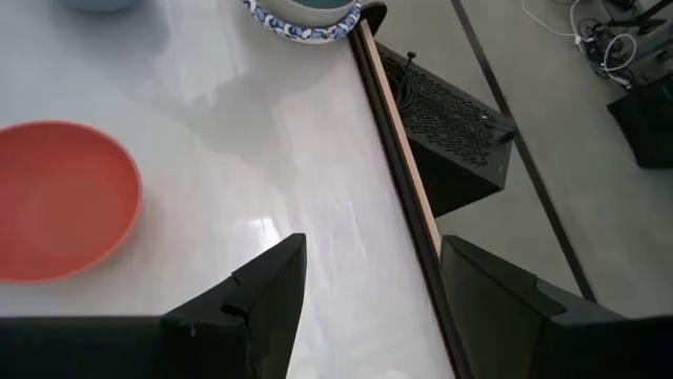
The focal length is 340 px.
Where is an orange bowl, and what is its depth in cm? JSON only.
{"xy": [70, 185], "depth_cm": 35.8}
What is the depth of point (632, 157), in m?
2.058
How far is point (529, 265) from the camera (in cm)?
156.6
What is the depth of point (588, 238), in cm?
173.4
